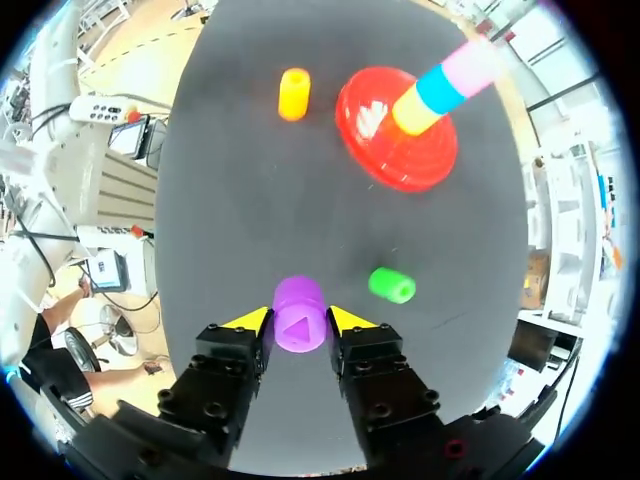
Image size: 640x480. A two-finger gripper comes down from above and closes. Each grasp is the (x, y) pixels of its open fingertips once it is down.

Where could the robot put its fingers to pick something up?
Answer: [[270, 96], [318, 100]]

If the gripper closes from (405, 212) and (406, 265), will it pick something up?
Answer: No

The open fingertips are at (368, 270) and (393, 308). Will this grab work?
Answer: Yes

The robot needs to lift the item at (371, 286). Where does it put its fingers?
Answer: [[375, 301], [401, 266]]

